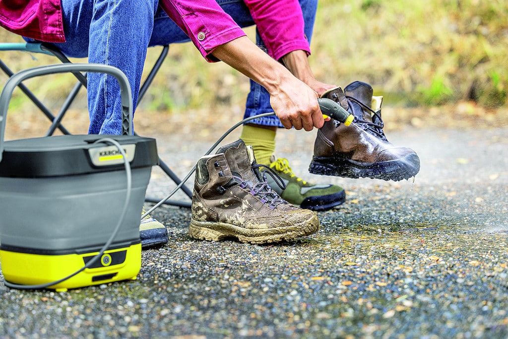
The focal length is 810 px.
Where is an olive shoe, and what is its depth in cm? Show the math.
Pixel: (304, 189)
Edge pixels: (261, 169), (339, 204)
Span in pixels = √((339 - 261)² + (204 - 169)²) = 85 px
Actual span ≈ 21.9 cm
Depth = focal length · actual span / span in pixels = 810 · 21.9 / 85 = 208.7 cm
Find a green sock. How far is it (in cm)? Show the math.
Pixel: (259, 142)
Edge pixels: (247, 124), (269, 164)
Span in pixels = √((269 - 247)² + (164 - 124)²) = 46 px
Actual span ≈ 11.7 cm
Depth = focal length · actual span / span in pixels = 810 · 11.7 / 46 = 206.0 cm
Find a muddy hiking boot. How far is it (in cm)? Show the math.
Pixel: (242, 201)
Edge pixels: (195, 175), (308, 235)
Span in pixels = √((308 - 195)² + (235 - 175)²) = 128 px
Actual span ≈ 28.6 cm
Depth = focal length · actual span / span in pixels = 810 · 28.6 / 128 = 181.0 cm
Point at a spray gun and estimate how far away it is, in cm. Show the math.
Pixel: (335, 111)
Edge pixels: (317, 100), (352, 121)
Span in pixels = √((352 - 317)² + (121 - 100)²) = 41 px
Actual span ≈ 9.1 cm
Depth = focal length · actual span / span in pixels = 810 · 9.1 / 41 = 179.8 cm
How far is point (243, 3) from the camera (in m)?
2.053
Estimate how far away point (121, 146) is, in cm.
146.0
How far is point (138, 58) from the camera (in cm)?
178.1
